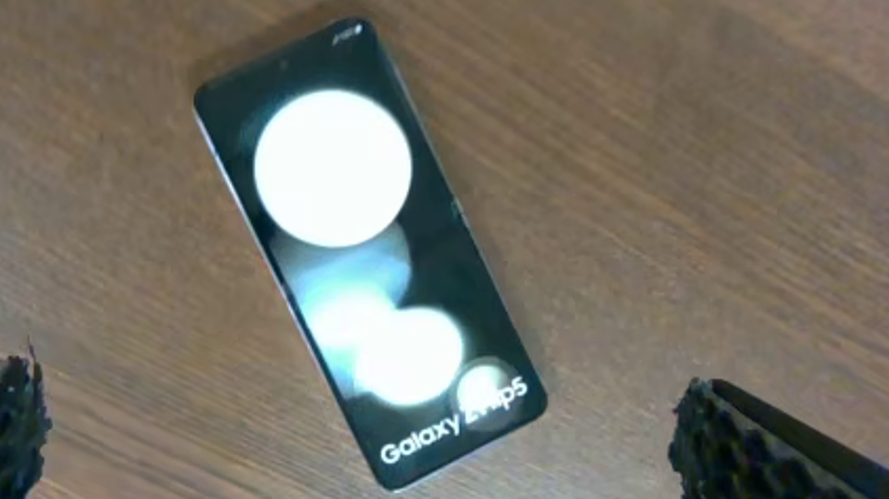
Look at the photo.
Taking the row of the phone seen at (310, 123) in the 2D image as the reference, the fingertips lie below it.
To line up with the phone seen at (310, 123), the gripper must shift left.
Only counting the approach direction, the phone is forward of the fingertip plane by 16 centimeters.
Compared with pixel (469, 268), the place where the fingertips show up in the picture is lower.
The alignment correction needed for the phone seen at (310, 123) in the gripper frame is 2 centimeters left and 2 centimeters down.
